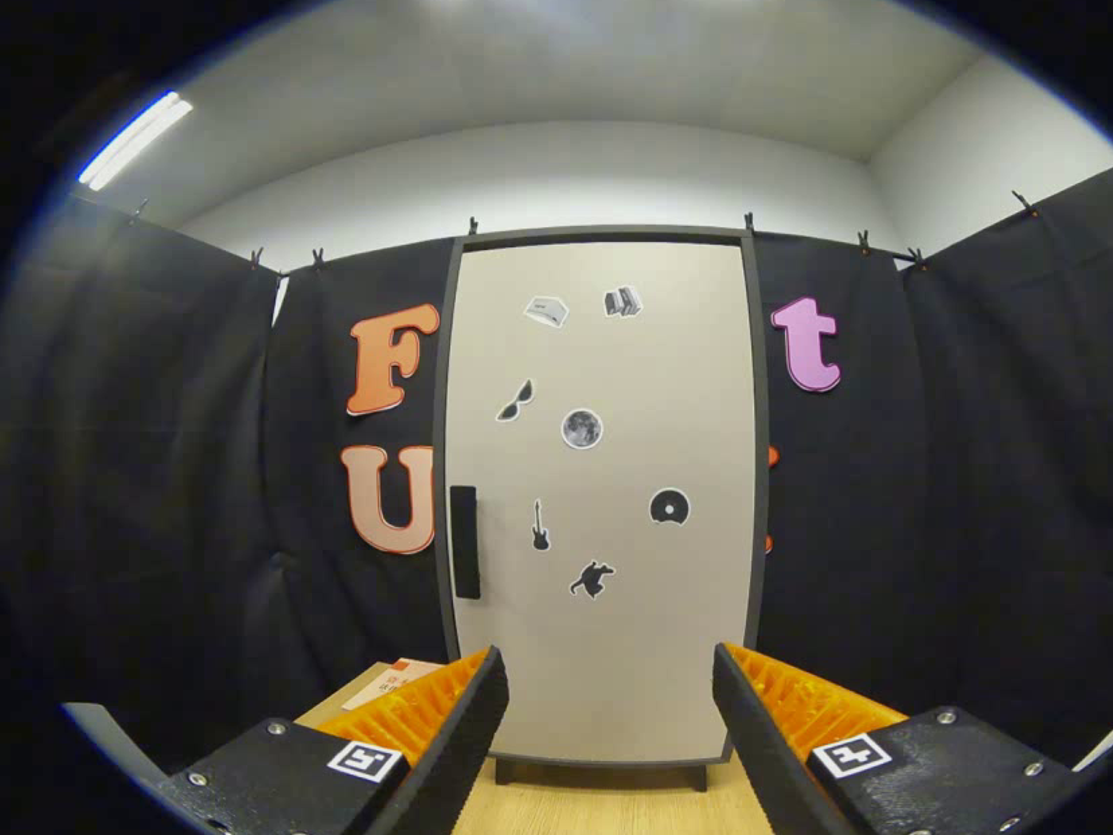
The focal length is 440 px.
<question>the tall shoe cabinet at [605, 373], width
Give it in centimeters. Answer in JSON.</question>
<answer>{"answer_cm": 34.6}</answer>
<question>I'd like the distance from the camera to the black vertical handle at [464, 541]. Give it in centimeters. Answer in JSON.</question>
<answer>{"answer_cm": 45.5}</answer>
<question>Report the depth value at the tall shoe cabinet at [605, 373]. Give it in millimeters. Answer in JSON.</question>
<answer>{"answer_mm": 443}</answer>
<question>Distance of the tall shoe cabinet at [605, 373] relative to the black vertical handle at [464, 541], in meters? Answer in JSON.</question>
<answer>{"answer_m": 0.254}</answer>
